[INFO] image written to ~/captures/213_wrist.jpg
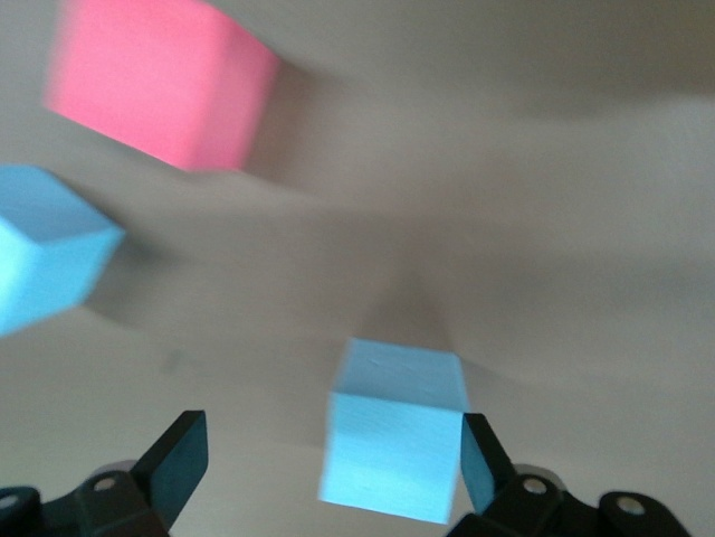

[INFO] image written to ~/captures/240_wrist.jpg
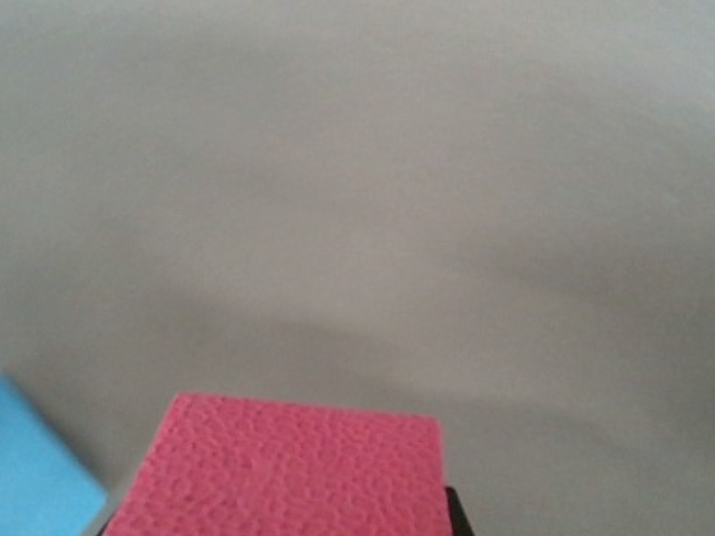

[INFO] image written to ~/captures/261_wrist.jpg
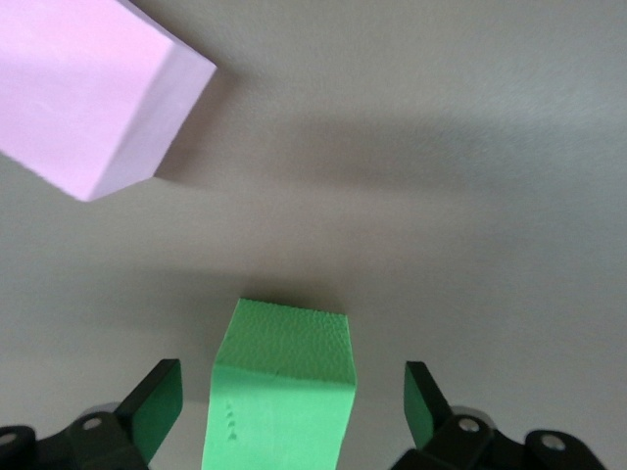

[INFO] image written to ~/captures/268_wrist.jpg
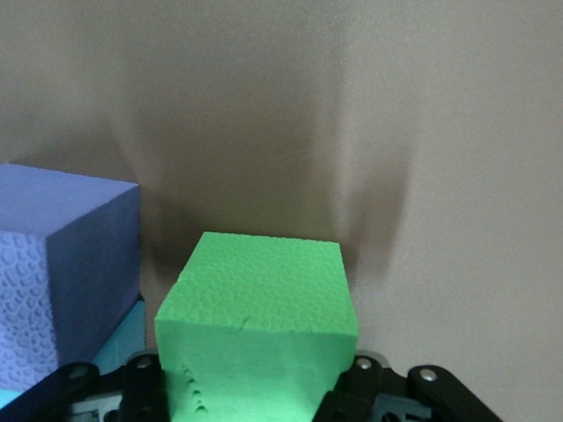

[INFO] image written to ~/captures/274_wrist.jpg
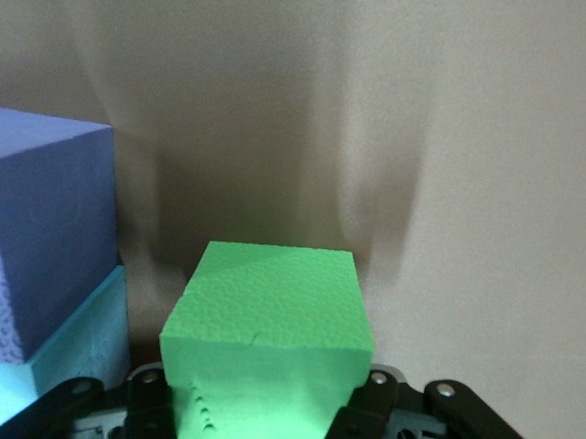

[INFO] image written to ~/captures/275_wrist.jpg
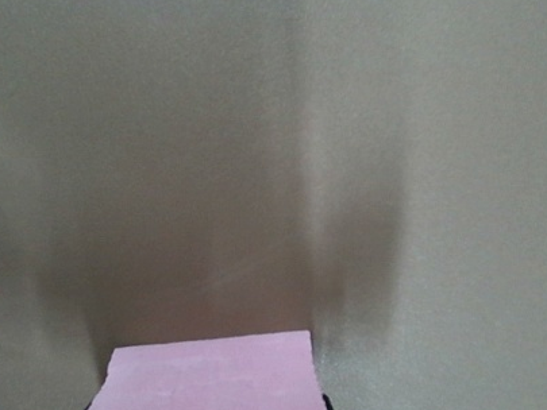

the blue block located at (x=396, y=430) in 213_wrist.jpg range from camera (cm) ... 18.7
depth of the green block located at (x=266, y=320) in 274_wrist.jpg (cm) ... 10.5
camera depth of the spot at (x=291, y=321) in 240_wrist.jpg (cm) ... 23.3
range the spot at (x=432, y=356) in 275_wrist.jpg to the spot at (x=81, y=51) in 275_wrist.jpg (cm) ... 14.1
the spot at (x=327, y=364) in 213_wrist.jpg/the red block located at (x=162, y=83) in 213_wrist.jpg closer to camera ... red block located at (x=162, y=83) in 213_wrist.jpg
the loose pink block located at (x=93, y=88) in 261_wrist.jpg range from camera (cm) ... 11.8
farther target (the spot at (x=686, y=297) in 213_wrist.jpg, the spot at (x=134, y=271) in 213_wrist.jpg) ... spot at (x=134, y=271) in 213_wrist.jpg
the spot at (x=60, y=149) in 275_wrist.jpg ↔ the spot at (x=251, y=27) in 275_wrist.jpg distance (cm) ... 6.6
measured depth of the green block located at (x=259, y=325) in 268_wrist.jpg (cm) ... 9.8
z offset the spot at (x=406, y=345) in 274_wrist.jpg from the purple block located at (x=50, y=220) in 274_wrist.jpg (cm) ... 6.8
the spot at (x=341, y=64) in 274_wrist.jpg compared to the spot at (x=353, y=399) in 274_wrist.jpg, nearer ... spot at (x=353, y=399) in 274_wrist.jpg
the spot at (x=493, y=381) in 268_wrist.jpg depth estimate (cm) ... 17.6
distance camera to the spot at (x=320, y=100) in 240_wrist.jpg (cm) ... 21.6
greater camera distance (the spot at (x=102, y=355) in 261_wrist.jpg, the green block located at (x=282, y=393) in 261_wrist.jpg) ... spot at (x=102, y=355) in 261_wrist.jpg
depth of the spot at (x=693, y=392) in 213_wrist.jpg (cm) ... 22.8
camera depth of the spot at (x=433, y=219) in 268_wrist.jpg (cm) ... 14.8
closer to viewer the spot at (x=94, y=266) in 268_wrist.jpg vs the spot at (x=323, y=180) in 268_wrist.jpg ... spot at (x=94, y=266) in 268_wrist.jpg
